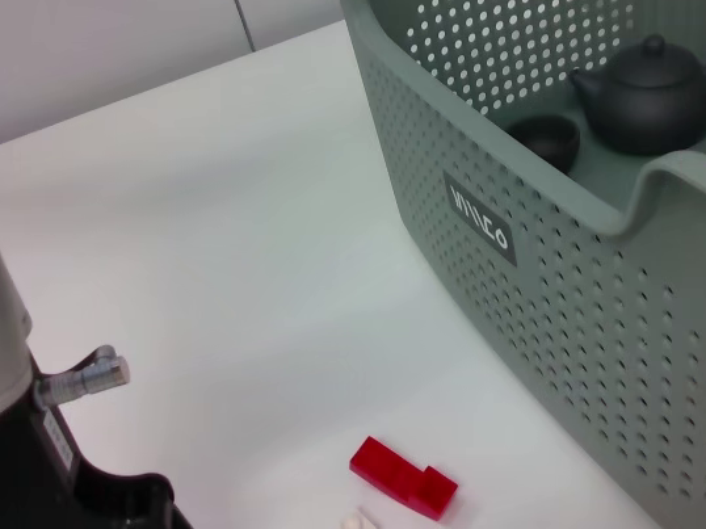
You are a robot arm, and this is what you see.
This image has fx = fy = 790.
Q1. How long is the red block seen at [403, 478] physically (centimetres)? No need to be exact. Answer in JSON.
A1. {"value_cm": 5}

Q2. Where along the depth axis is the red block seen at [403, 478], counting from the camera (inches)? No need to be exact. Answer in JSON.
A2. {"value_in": 14}

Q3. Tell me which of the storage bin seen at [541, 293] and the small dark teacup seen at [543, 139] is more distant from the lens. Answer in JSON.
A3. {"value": "small dark teacup"}

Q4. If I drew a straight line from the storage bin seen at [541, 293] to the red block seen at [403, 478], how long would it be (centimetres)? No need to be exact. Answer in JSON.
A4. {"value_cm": 11}

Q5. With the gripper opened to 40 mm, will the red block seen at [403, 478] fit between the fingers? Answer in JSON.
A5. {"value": true}

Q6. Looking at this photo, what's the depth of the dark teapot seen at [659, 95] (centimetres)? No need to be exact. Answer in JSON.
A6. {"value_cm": 48}

